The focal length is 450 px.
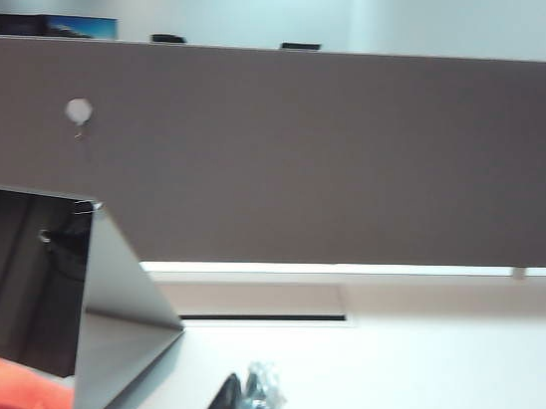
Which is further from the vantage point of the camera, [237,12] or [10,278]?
[237,12]

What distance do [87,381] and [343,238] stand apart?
420mm

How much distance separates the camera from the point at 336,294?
0.675 m

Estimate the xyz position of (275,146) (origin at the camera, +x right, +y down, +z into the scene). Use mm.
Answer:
(4, -83, 651)

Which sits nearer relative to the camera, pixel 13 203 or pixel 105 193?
pixel 13 203

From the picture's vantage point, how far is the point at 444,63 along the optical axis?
61.4 centimetres

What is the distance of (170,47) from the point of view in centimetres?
60.3

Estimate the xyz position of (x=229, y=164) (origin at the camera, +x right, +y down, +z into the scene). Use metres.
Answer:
(-0.063, -0.058, 0.659)

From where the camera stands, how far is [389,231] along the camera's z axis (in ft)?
2.304

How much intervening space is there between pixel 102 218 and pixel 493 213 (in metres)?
0.576

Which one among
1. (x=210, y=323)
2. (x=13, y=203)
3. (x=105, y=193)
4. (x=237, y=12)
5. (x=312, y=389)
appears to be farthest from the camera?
(x=237, y=12)

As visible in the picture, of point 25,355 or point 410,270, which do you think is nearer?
point 25,355

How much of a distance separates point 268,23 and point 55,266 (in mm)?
4091

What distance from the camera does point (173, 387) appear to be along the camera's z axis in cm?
48.5

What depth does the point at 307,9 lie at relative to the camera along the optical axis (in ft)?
13.307

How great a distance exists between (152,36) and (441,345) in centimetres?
415.3

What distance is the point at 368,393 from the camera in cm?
48.2

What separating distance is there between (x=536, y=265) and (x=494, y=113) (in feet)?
0.886

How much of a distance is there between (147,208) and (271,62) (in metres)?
0.279

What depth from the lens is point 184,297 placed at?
2.150 ft

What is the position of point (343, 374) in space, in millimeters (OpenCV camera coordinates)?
(79, 192, 509)

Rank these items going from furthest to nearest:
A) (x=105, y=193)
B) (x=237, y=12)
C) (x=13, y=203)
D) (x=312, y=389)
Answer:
(x=237, y=12) > (x=105, y=193) > (x=312, y=389) > (x=13, y=203)

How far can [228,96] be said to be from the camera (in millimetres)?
625
